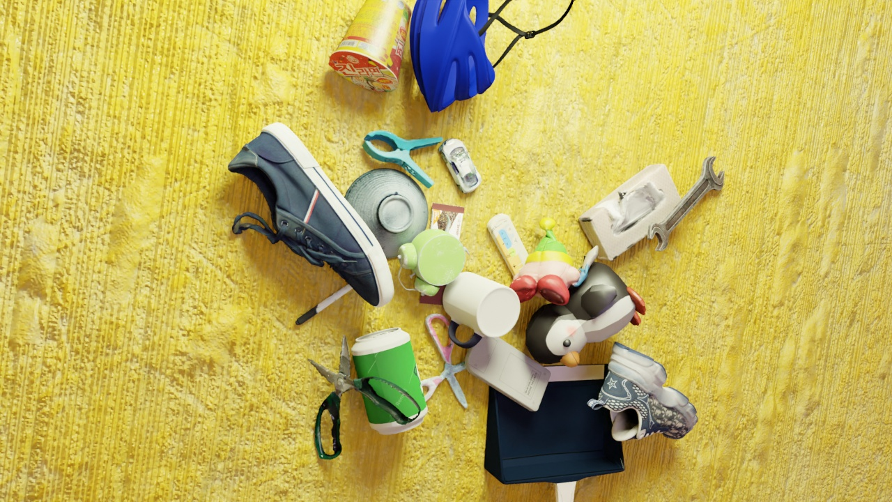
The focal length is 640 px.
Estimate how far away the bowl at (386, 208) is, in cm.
94.2
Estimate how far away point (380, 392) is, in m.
0.899
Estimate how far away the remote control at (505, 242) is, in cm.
104.2
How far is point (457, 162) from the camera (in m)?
0.980
